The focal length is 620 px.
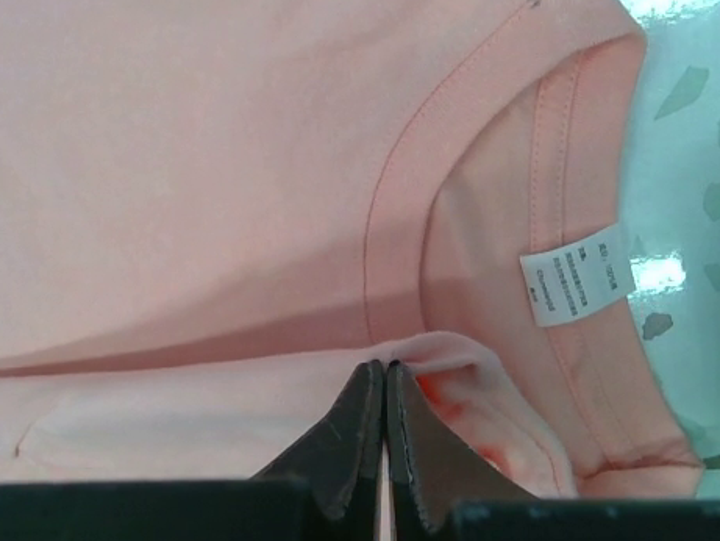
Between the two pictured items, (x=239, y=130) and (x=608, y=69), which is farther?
(x=239, y=130)

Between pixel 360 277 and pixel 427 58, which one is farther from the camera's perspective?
pixel 360 277

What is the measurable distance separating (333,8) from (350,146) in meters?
0.04

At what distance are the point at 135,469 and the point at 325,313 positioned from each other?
111mm

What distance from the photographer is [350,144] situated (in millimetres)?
209

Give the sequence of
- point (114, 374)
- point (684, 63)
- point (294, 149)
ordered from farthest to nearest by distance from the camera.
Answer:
point (114, 374) → point (294, 149) → point (684, 63)

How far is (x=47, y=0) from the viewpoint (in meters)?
0.22

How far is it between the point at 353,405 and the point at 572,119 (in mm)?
126

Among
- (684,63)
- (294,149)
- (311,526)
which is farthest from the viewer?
(294,149)

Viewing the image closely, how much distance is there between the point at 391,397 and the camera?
117mm

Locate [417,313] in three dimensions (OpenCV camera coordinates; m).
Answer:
(0.021, 0.016, 0.221)

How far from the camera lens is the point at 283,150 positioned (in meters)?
0.21

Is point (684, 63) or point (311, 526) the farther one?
point (684, 63)

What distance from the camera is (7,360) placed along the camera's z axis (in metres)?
0.28

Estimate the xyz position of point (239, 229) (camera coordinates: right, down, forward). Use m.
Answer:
(-0.044, -0.015, 0.228)

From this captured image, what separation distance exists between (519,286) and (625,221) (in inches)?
1.58

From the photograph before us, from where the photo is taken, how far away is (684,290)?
0.642 feet

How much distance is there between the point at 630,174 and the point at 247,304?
0.14 m

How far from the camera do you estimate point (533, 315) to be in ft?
0.69

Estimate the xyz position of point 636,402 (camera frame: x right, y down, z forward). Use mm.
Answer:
(98, 47, 211)

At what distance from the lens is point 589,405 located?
21.5 centimetres

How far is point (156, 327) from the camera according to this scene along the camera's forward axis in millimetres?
250

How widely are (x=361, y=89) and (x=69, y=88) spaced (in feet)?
0.35
